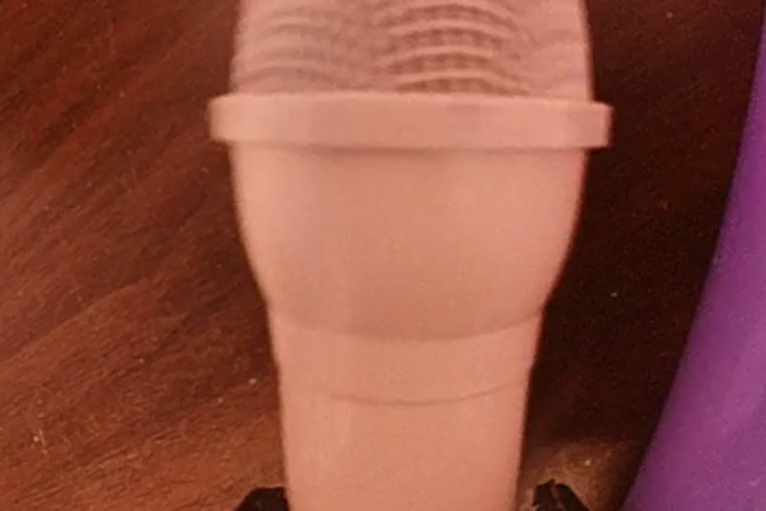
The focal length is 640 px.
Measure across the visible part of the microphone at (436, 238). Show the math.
Physical span ≈ 3.9 cm
Edge pixels: (255, 274), (576, 212)
Apparent span = sqrt((576 - 255)^2 + (274 - 212)^2) = 327 px
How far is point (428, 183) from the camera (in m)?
0.07
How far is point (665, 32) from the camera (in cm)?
9.9
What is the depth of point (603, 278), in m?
0.10
